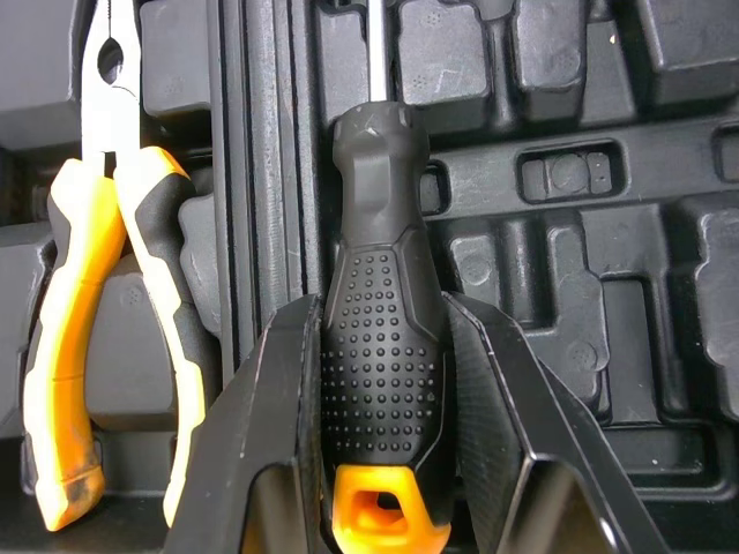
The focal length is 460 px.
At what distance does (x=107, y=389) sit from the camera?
12.1cm

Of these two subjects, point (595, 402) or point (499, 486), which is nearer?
point (499, 486)

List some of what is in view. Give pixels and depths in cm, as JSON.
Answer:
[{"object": "screwdriver", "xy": [383, 381], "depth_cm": 7.8}]

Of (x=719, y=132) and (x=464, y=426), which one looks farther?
(x=719, y=132)

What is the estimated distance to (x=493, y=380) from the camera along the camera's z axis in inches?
2.50

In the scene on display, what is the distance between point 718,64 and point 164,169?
0.128 meters

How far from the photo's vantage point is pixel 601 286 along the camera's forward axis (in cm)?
10.0

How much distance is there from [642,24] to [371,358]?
9.0 cm

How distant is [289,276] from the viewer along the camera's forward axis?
0.345 ft

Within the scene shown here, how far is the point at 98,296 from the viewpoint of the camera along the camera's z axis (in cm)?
12.5

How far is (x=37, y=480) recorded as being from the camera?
0.388ft

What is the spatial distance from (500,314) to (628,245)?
0.168 ft

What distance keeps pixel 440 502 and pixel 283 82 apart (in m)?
0.096

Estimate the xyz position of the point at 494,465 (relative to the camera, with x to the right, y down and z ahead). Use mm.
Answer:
(17, 26, 62)

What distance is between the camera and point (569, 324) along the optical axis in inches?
3.93

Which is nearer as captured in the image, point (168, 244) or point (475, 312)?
point (475, 312)

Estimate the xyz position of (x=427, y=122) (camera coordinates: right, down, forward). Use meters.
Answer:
(0.014, -0.036, 0.107)

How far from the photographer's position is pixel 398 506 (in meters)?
0.078
